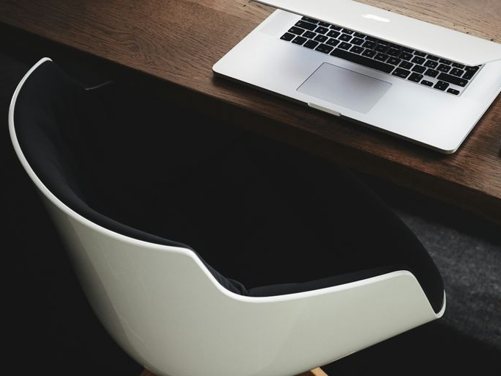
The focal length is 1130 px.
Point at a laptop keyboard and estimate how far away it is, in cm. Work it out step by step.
Pixel: (382, 56)
Edge pixels: (290, 29), (470, 81)
Span in the image = sqrt((470 - 290)^2 + (81 - 29)^2) = 187 px
Actual span: about 25.2 cm
Distance from the camera = focal length * actual span / span in the image = 1130 * 25.2 / 187 = 152.3 cm
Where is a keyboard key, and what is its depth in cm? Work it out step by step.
Pixel: (362, 60)
Edge pixels: (327, 45), (393, 68)
Span in the image = sqrt((393 - 327)^2 + (68 - 45)^2) = 70 px
Actual span: about 9.3 cm
Distance from the camera = focal length * actual span / span in the image = 1130 * 9.3 / 70 = 150.1 cm
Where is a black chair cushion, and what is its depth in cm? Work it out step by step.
Pixel: (210, 191)
Edge pixels: (15, 113), (441, 281)
Span in the image = sqrt((441 - 15)^2 + (281 - 113)^2) = 458 px
Actual span: about 63.0 cm
Distance from the camera = focal length * actual span / span in the image = 1130 * 63.0 / 458 = 155.4 cm
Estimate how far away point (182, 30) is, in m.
1.587
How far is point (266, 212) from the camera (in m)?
1.590
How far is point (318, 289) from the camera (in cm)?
130.4
